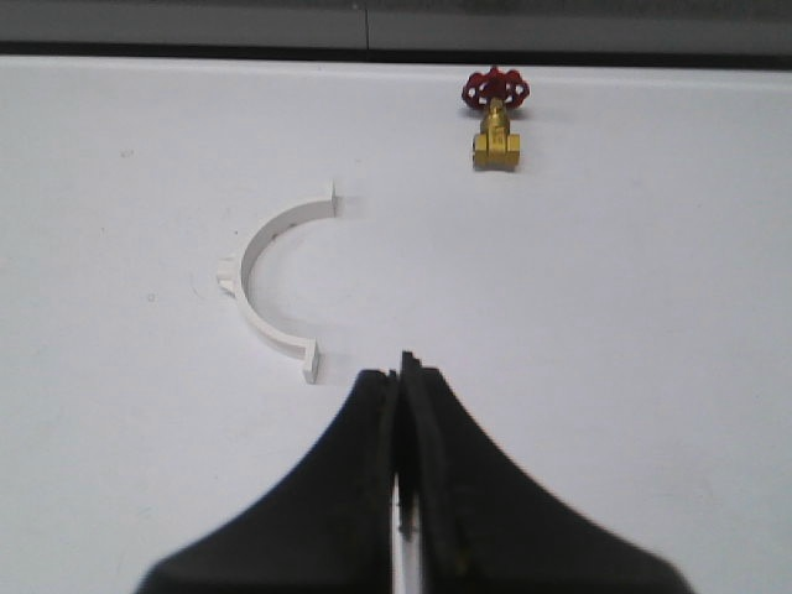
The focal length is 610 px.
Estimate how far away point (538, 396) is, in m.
0.371
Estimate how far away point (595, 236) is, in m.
0.435
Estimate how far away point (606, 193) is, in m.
0.456
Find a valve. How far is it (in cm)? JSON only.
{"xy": [496, 92], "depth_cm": 48.1}
